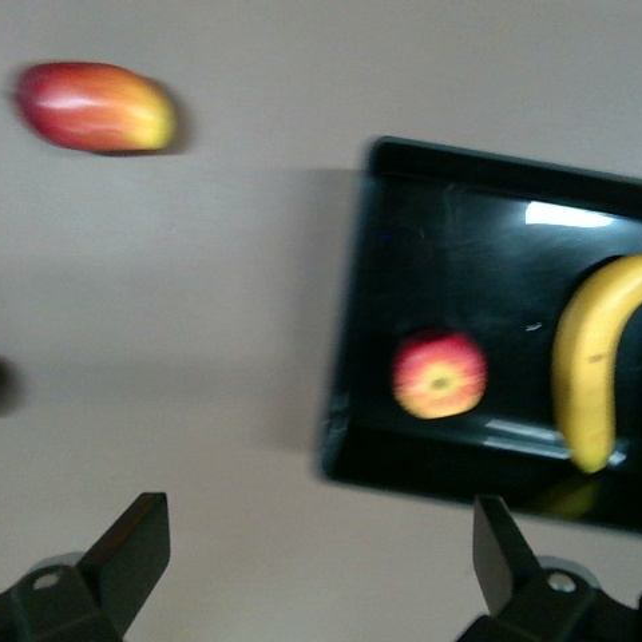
Question: Suppose a sheet of paper hides the photo's left half. Would most of the banana be hidden?
Answer: no

Question: If this photo were printed on clear film and viewed from the front, would the banana be on the left or right of the apple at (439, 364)?
Answer: right

Question: To reach the apple from the image centre, should the gripper move away from or towards the image's left edge?
Answer: away from

